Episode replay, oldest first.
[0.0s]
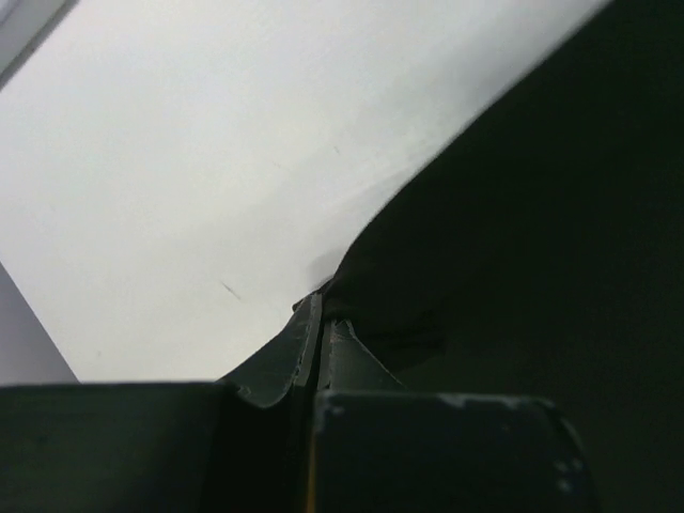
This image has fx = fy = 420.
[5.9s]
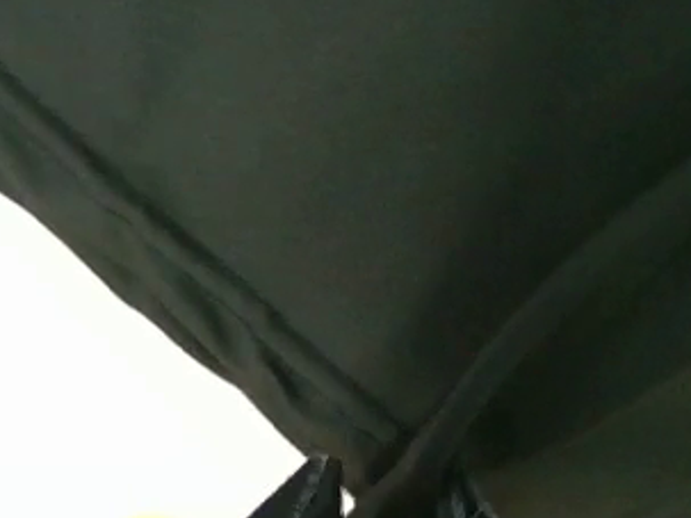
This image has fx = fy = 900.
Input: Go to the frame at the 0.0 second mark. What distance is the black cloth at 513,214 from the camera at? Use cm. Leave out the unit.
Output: 19.7
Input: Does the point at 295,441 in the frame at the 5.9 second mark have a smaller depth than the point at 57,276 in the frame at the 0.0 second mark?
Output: yes
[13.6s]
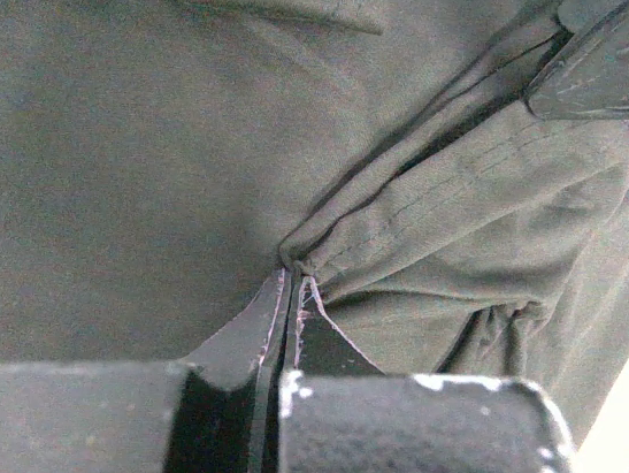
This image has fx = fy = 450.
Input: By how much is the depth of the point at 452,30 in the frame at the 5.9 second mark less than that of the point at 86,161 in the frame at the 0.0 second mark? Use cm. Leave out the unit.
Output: 15.1
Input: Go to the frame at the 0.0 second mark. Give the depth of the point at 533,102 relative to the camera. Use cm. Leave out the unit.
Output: 17.9
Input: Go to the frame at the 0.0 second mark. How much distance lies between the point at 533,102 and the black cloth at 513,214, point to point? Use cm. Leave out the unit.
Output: 5.0
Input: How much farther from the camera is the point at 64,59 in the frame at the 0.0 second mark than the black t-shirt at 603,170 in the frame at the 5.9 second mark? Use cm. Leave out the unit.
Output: 13.0
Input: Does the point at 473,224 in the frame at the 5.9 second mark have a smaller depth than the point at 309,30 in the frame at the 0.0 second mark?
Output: yes
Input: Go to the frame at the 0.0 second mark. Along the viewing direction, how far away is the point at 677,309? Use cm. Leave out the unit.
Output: 18.6
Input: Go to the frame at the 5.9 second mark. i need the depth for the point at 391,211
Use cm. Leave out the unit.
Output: 14.8
